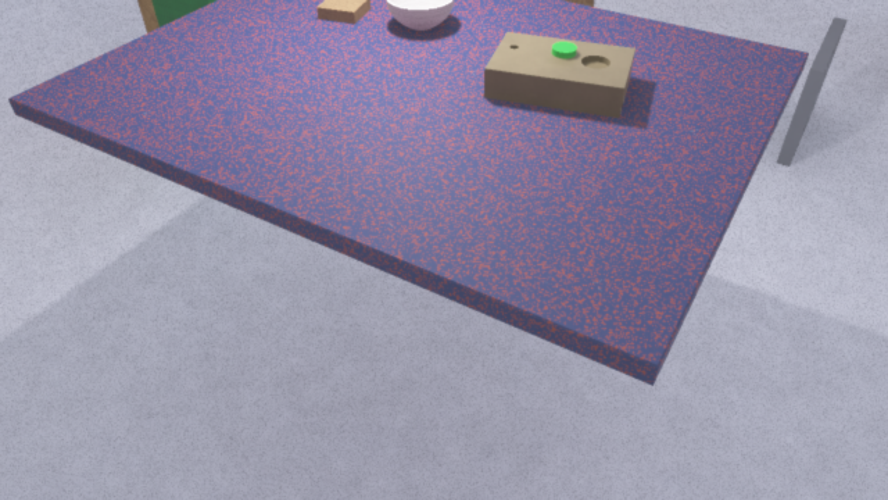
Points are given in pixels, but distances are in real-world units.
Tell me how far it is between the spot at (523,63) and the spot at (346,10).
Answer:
Approximately 38 centimeters.
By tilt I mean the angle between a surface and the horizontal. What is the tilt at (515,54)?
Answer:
Approximately 1°.
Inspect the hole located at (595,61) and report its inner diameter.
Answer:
Approximately 4 centimeters.
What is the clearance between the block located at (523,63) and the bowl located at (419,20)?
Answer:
Approximately 13 centimeters.
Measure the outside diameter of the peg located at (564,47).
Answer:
Approximately 4 centimeters.
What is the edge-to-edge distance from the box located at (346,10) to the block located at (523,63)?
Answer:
Approximately 29 centimeters.
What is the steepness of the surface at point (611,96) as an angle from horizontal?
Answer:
Approximately 90°.
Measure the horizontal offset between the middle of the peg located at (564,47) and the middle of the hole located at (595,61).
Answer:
Approximately 5 centimeters.
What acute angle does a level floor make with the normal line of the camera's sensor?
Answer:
Approximately 41°.
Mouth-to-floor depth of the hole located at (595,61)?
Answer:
Approximately 1 centimeter.
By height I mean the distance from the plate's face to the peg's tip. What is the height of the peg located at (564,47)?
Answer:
Approximately 1 centimeter.
